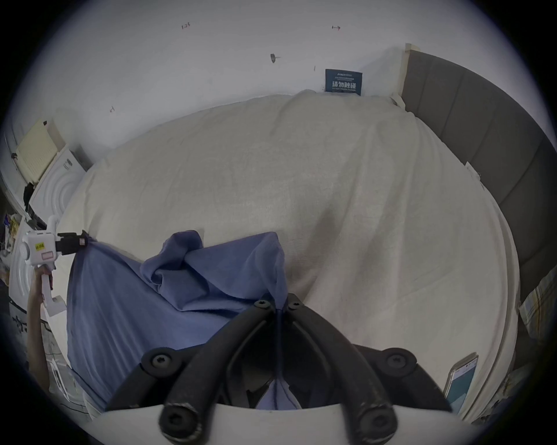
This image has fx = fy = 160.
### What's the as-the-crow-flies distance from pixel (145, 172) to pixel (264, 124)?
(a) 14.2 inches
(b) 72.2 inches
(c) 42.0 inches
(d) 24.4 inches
a

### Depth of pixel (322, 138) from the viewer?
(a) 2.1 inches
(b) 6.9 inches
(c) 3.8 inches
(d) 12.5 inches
d

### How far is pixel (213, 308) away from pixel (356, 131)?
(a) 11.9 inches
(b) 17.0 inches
b

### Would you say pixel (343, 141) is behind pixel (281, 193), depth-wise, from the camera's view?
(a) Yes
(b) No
a

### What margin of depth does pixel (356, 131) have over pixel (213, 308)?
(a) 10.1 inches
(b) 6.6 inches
b

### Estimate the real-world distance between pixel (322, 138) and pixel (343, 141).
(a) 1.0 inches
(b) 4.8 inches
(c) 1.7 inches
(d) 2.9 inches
c

